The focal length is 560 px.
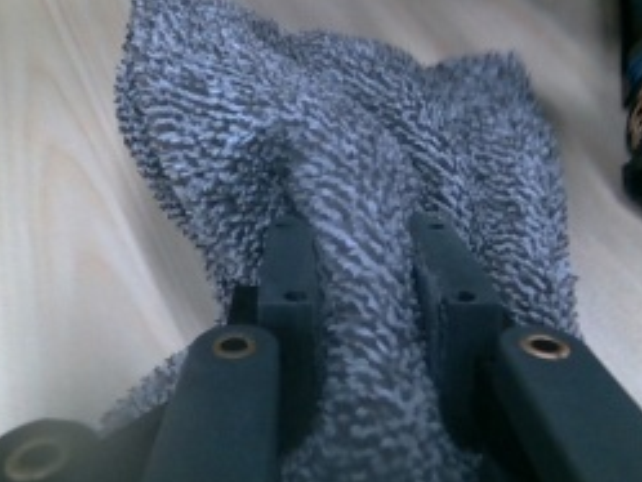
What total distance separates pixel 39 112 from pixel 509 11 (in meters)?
0.160

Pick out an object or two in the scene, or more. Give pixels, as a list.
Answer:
- cloth (341, 186)

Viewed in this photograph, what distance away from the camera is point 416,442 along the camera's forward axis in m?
0.071

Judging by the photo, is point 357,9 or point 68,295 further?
point 357,9

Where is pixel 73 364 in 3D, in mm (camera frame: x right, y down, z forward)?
(-62, 31, 139)

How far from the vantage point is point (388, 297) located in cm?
8.1

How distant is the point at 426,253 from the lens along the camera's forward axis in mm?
83

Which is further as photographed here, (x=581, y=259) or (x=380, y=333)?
(x=581, y=259)

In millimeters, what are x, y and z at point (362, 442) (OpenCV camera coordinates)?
(5, 25, 70)

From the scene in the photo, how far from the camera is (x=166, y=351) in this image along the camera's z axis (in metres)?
0.139

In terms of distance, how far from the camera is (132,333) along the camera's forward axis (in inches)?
5.58

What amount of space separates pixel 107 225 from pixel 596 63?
153 mm

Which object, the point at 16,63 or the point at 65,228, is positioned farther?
the point at 16,63

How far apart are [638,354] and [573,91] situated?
0.259 ft

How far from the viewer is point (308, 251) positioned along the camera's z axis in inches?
3.24

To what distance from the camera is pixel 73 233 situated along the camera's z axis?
0.521ft

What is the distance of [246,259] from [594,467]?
0.061m

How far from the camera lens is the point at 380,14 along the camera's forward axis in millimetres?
188
